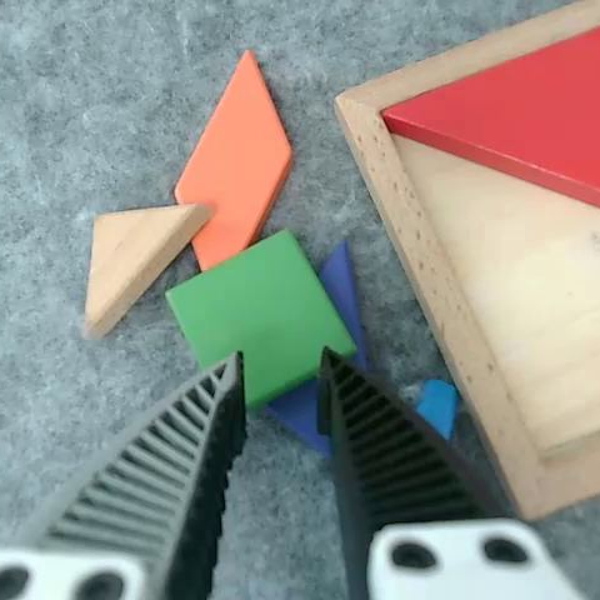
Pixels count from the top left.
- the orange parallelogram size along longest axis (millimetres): 50
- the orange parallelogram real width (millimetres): 27
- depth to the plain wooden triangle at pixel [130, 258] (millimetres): 153
